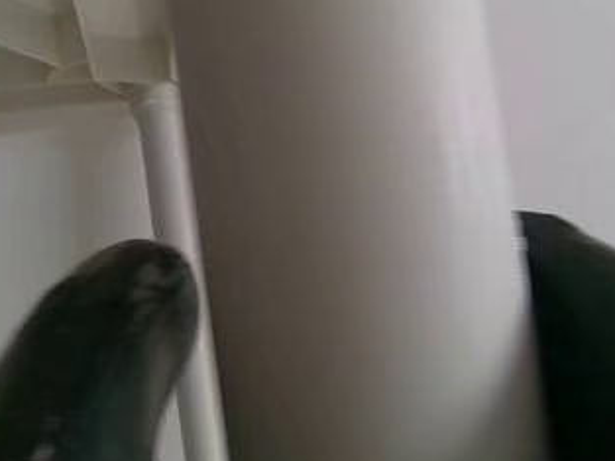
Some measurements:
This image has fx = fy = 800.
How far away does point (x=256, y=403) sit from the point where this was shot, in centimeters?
7.5

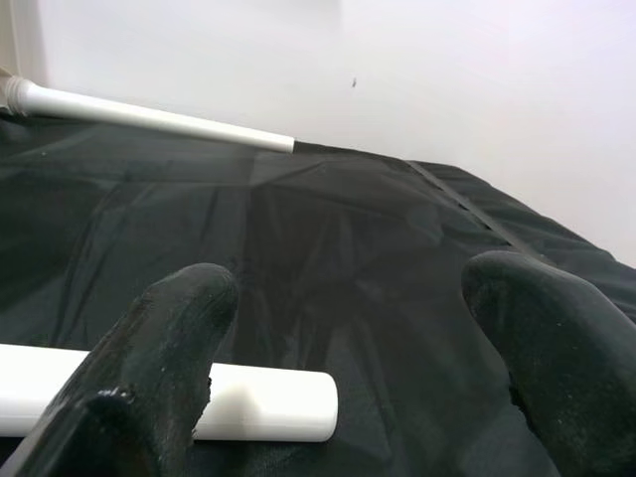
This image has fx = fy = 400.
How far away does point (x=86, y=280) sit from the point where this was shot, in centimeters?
20.4

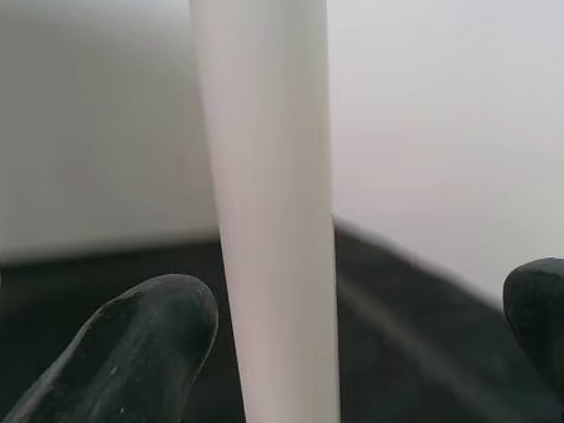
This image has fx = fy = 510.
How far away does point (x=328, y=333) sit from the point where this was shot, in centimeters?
16.3

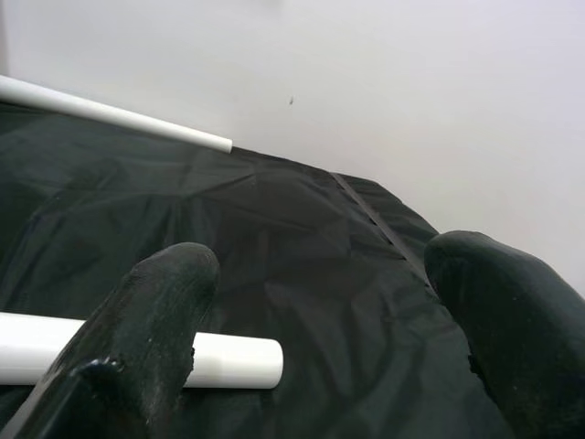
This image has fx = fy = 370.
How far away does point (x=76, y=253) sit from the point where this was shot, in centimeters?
24.4

